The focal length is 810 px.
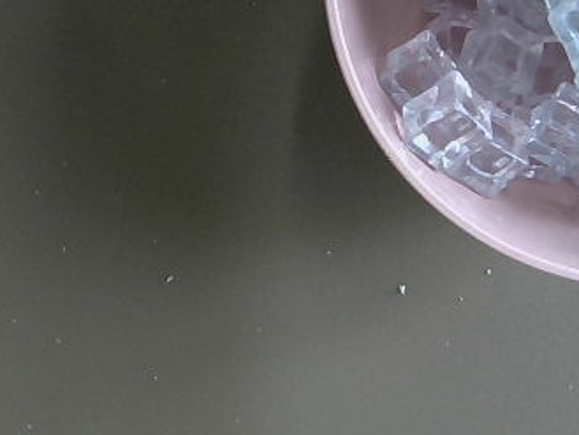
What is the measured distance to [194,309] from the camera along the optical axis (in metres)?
0.356

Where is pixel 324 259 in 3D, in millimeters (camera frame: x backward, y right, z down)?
(-349, 15, 18)

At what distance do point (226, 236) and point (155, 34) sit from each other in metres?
0.090

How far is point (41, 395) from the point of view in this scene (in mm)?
365

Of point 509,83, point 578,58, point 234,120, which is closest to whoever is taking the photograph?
point 578,58

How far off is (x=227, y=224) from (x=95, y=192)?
0.187 ft

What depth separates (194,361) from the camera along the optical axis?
1.180 feet

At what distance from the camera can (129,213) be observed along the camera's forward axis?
349mm

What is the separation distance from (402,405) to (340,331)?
0.042m

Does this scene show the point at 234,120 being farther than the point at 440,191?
Yes

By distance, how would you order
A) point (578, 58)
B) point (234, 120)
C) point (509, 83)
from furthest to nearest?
1. point (234, 120)
2. point (509, 83)
3. point (578, 58)

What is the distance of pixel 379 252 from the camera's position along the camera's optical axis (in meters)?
0.348

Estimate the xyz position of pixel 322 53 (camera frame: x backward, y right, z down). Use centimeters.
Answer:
(-33.4, 1.4, -6.8)

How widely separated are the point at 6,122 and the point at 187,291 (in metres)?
0.104

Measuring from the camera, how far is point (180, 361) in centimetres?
36.0

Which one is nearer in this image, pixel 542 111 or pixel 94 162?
pixel 542 111

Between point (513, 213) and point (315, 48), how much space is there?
0.360 feet

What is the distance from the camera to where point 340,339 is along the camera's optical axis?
0.355 meters

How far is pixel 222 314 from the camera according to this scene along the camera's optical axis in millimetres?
356

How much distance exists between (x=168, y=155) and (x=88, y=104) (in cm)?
3.9

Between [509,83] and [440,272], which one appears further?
[440,272]

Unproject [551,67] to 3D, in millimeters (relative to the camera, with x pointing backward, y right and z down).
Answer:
(-277, 92, -52)

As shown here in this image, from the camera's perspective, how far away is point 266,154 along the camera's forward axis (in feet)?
1.122
